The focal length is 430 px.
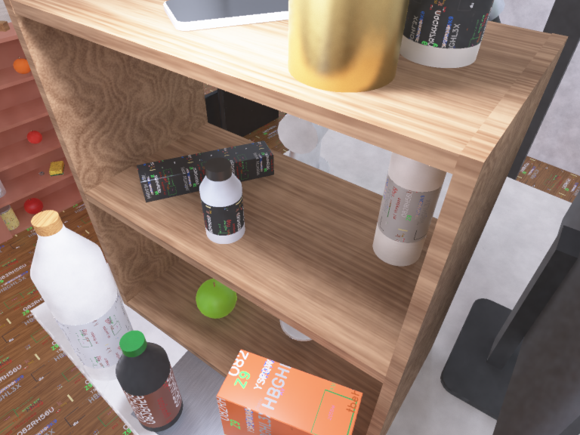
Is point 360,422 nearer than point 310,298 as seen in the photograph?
No

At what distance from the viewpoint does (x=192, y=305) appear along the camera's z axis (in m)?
0.785

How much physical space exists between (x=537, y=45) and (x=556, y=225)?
2.444 feet

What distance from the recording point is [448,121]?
10.75 inches

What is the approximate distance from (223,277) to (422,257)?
24.5 cm

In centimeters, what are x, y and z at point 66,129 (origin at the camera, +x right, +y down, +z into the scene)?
(-28.7, -11.3, 55.5)

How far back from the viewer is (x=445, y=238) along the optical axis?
282 mm

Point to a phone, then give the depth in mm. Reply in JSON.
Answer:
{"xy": [226, 10], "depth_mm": 405}

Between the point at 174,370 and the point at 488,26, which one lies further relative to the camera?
the point at 174,370

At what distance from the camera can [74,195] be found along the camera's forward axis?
220.8 centimetres

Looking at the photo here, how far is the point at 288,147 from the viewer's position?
1.001 meters

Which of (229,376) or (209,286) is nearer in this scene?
(229,376)

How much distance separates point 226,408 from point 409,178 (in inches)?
12.19

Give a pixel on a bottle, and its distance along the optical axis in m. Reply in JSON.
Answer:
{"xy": [222, 202], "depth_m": 0.501}

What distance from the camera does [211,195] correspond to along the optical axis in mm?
497

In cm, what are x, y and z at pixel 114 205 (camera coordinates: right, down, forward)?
(-24.4, -1.7, 59.9)

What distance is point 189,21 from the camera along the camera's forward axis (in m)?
0.381

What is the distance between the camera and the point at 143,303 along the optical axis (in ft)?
2.581

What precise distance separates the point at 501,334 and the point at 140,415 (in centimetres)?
55.8
